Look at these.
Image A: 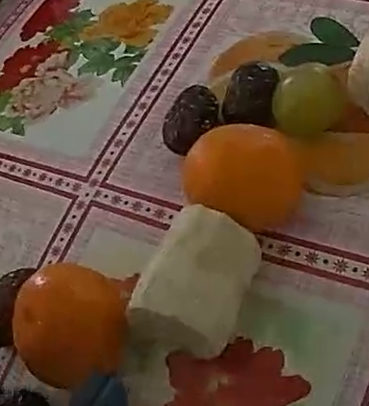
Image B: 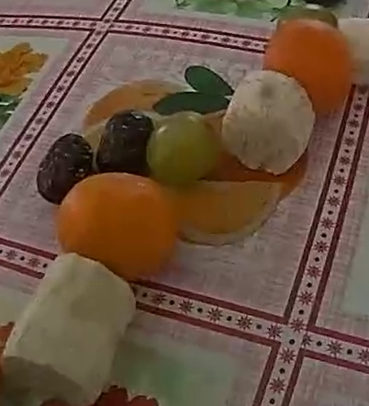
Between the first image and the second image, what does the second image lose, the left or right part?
left
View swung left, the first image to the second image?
no
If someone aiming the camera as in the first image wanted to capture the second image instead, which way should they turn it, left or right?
right
